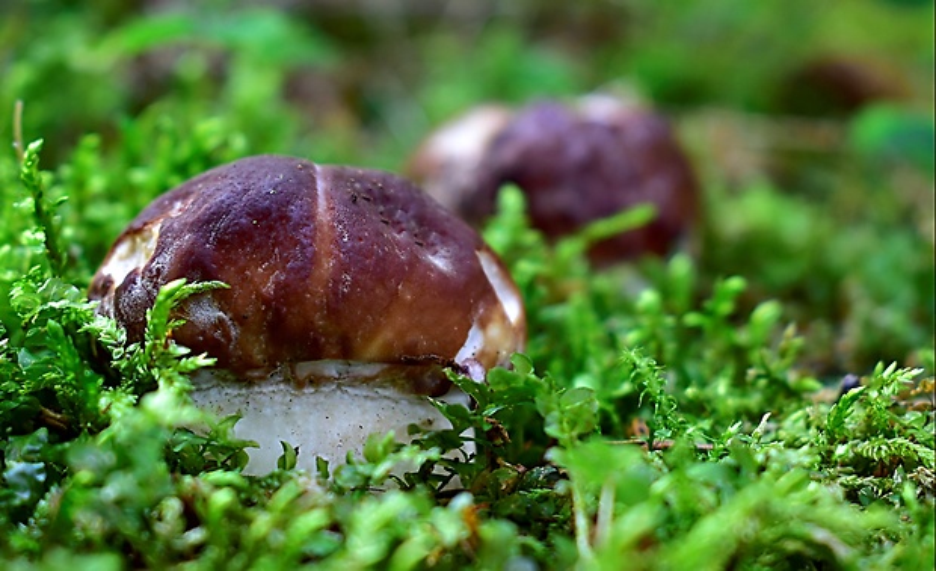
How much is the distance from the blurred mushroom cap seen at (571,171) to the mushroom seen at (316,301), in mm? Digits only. 153
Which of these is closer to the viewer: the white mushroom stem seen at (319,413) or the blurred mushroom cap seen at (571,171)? white mushroom stem
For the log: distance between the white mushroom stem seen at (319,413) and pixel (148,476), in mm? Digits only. 41
